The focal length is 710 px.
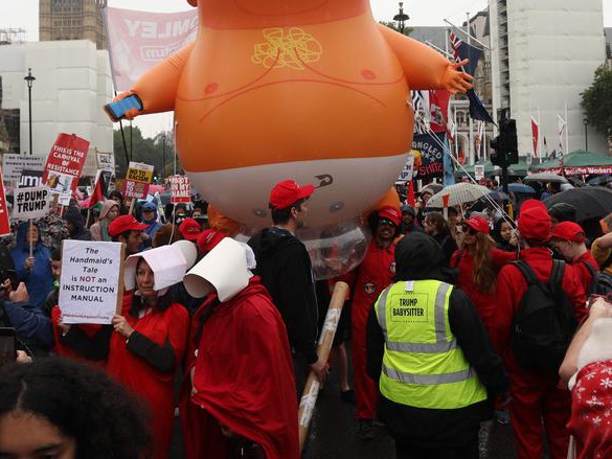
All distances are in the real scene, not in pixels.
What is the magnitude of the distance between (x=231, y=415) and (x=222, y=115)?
3584 millimetres

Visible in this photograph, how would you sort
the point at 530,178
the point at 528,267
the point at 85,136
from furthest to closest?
the point at 85,136, the point at 530,178, the point at 528,267

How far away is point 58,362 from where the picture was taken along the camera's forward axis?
6.37 feet

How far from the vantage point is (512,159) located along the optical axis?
13.6 m

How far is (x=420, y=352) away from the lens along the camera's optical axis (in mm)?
3851

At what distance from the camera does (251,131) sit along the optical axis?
624 centimetres

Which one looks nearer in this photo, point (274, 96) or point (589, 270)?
point (589, 270)

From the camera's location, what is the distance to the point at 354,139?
633 cm

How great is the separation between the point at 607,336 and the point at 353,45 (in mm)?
5280

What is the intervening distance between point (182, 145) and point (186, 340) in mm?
3196

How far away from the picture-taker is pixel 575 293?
166 inches

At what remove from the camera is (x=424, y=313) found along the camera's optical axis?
151 inches

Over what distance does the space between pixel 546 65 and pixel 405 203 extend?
4333 centimetres

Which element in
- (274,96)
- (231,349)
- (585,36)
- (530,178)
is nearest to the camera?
(231,349)

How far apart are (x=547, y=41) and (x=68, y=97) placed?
41.1m

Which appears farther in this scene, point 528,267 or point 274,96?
point 274,96

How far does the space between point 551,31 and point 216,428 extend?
53385mm

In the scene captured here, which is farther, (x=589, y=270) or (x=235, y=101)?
(x=235, y=101)

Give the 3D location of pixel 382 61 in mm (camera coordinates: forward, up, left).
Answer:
(6655, 1619, -734)

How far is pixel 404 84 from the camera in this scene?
6.88m

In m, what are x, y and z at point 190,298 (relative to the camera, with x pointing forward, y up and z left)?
(4.94, -0.47, 0.79)

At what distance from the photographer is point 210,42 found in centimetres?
666

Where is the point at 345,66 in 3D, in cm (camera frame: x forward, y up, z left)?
(635, 149, -36)
